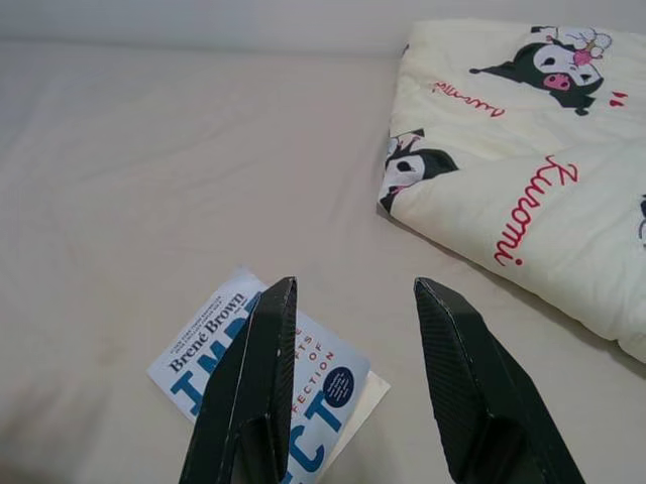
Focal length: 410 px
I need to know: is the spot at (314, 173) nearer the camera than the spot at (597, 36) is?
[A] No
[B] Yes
B
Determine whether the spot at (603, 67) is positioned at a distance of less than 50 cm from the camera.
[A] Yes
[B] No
B
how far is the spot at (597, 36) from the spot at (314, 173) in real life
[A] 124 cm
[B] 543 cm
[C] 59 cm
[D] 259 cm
C
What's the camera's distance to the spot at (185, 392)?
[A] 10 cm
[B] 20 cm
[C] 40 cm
C
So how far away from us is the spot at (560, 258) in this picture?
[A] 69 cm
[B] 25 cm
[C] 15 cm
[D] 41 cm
D
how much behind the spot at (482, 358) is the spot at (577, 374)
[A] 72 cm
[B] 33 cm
B
